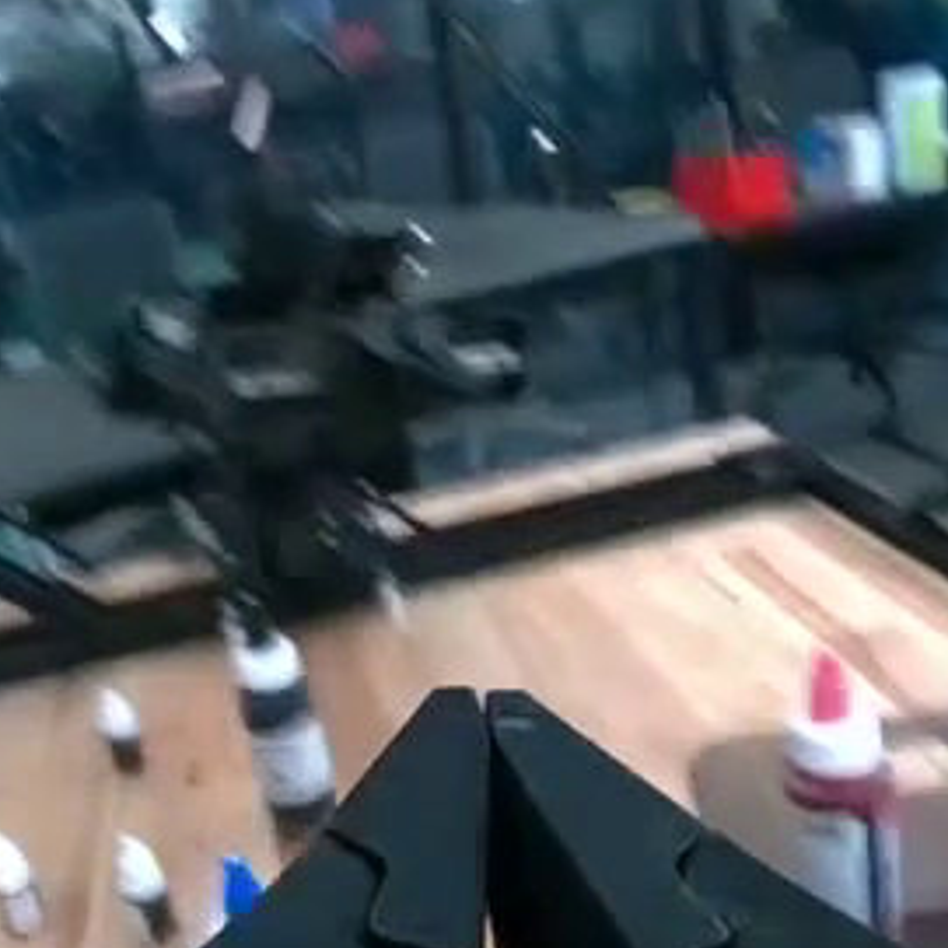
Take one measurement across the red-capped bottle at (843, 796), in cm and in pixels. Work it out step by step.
True size ≈ 3.1 cm
Opposite edges: (796, 800), (894, 792)
Size in the image = √((894 − 796)² + (800 − 792)²) = 98 px
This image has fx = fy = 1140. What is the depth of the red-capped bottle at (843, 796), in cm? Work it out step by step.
Depth = focal length × true size / size in the image = 1140 × 3.1 / 98 = 36.1 cm
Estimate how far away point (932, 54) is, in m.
3.448
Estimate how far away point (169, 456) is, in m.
1.045
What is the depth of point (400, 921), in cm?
6.2
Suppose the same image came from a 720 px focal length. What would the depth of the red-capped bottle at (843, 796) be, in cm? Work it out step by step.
Depth = focal length × true size / size in the image = 720 × 3.1 / 98 = 22.8 cm
